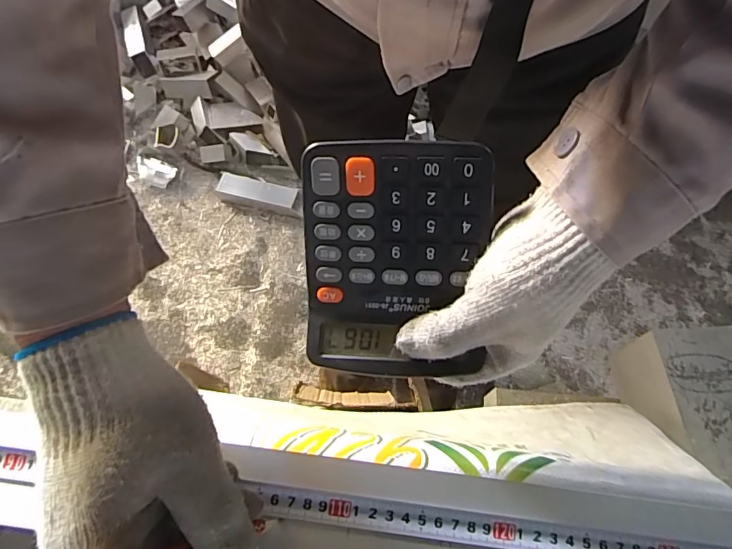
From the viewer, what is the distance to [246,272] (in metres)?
1.099

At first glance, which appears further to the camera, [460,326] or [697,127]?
[460,326]

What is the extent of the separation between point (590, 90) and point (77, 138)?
10.87 inches

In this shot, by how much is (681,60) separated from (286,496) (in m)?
0.318

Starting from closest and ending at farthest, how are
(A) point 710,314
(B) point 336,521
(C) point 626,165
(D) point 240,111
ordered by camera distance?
(C) point 626,165 < (B) point 336,521 < (A) point 710,314 < (D) point 240,111

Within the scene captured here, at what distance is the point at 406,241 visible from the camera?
0.290m

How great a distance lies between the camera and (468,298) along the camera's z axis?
0.868ft

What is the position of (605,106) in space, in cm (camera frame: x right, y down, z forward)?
(13.2, -9.2, 24.6)

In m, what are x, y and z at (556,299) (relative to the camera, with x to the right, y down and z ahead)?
(0.102, 0.013, 0.242)

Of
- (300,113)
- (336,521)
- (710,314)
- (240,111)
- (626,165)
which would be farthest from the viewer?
(240,111)

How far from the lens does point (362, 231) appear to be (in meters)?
0.294

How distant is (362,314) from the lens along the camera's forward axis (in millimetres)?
310

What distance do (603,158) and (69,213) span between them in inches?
10.35

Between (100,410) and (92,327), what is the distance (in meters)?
0.038

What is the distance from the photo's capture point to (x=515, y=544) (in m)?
0.273

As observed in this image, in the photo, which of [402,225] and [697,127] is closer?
[697,127]

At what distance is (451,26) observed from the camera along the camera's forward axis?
0.314 meters

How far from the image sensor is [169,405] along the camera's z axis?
0.755 feet

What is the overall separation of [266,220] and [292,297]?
0.220 m

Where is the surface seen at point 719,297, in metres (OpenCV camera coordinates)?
(0.829, 0.054, 1.030)

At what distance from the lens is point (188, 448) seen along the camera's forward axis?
0.225 meters

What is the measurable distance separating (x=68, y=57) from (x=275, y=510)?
0.264m

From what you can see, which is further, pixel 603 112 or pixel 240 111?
pixel 240 111
